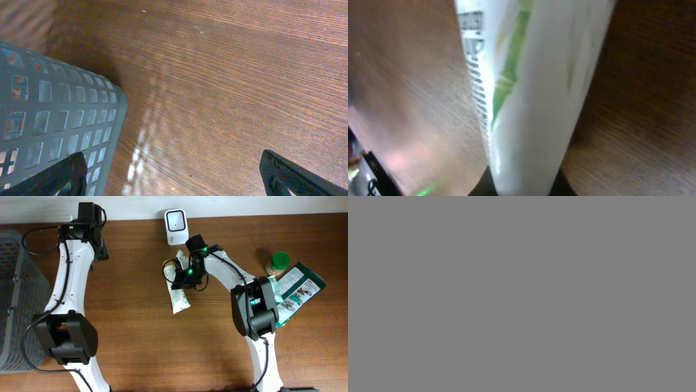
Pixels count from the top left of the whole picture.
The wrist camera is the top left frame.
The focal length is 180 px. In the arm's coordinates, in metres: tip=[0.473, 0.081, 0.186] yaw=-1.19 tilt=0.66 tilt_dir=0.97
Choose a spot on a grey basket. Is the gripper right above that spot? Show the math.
Grey basket: at (49, 125)
Spot straight below the gripper: (223, 130)
Gap right in the picture ≈ -0.160 m
Gap up in the picture ≈ 0.010 m
Picture right, in the arm's axes = (cos(yaw), sin(yaw)) = (cos(-1.19), sin(-1.19)) = (0.372, -0.928)
Picture up, in the arm's axes = (-sin(yaw), cos(yaw)) = (0.928, 0.372)
Move = gap right × picture right + gap up × picture up = -0.160 × (0.372, -0.928) + 0.010 × (0.928, 0.372) = (-0.050, 0.152) m
Goal = tip + move = (0.473, 0.081) + (-0.050, 0.152) = (0.423, 0.233) m
Length of the move = √((-0.050)² + 0.152²) = 0.160 m
Lined up (within 0.02 m)? 0.160 ≥ 0.02, so no
